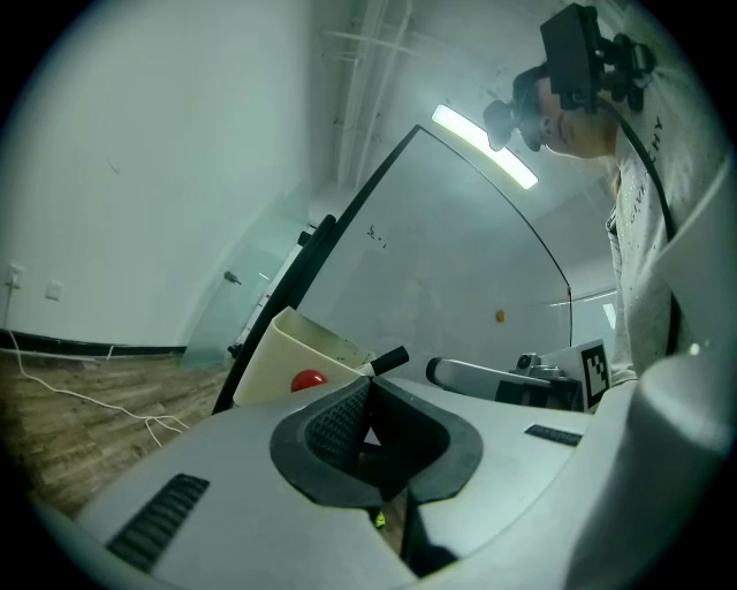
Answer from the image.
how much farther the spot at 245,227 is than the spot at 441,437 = 153.3 cm.
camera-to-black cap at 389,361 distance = 17.0 cm.
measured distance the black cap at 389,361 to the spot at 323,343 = 8.1 cm.
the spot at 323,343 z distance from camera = 19.9 cm.
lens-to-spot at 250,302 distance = 212.6 cm.
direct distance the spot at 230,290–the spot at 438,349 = 220.0 cm.
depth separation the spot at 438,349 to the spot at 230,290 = 138.6 cm.
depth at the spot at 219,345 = 170.5 cm.
